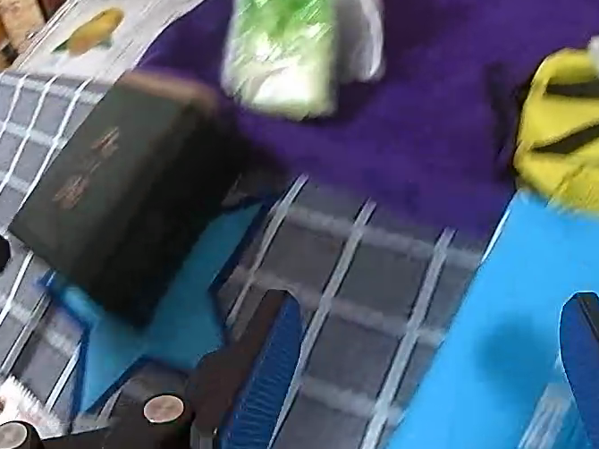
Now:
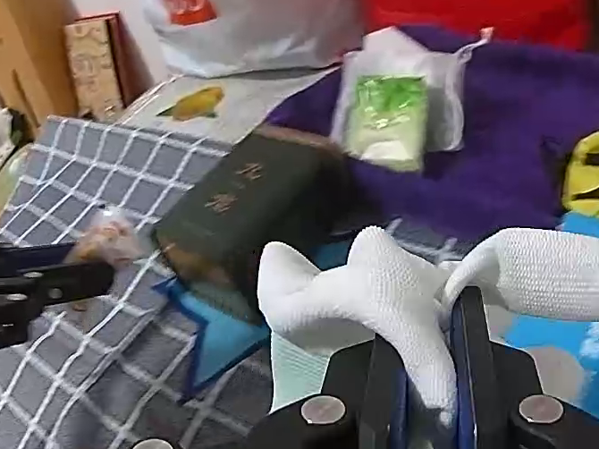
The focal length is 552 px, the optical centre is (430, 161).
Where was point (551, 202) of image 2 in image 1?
[497, 162]
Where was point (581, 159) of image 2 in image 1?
[542, 91]
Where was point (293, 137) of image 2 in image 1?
[164, 84]
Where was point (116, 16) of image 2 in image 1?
out of view
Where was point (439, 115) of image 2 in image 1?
[353, 33]
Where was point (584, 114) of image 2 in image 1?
[546, 21]
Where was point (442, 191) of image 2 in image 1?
[346, 152]
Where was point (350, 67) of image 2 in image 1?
out of view
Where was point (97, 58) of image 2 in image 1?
out of view
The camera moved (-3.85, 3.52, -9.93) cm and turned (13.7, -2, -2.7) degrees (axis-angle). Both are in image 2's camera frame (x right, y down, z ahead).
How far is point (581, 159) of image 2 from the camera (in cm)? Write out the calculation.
Same point in image 1: (542, 91)
Lens distortion: small
Without the rotation = (542, 91) rotated by (-13.7, 2, 2.7) degrees = (562, 229)
Parallax in y = 229 - 159 = 70 px
Pixels from centre = 229 - 161 = 68 px
Depth = (focal length * move down - pixels from centre * move ahead) / parallax = (552 * 3.52 - 68 * (-9.93)) / 70 = (1943.04 - (-675.24)) / 70 = 2618.28 / 70 = 37.4 cm
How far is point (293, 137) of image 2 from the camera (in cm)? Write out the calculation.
Same point in image 1: (164, 84)
Lens distortion: too large to triangulate
Depth ≈ 37.3 cm
